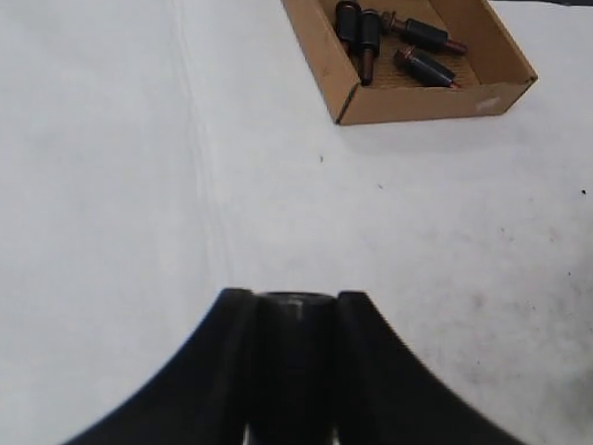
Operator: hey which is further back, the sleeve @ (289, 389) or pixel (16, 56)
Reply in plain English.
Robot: Of the sleeve @ (289, 389) and pixel (16, 56), the one sitting further away is pixel (16, 56).
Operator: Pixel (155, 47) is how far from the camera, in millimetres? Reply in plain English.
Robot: The camera is separated from pixel (155, 47) by 372 millimetres.
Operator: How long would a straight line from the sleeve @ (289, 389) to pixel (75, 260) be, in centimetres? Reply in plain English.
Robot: Straight-line distance, the sleeve @ (289, 389) to pixel (75, 260): 20.2 centimetres.
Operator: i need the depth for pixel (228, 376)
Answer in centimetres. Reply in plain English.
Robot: The range from the camera to pixel (228, 376) is 8.5 centimetres.
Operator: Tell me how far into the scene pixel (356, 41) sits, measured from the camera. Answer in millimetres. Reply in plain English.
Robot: Pixel (356, 41) appears at a camera distance of 420 millimetres.
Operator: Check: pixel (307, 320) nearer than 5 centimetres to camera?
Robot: No
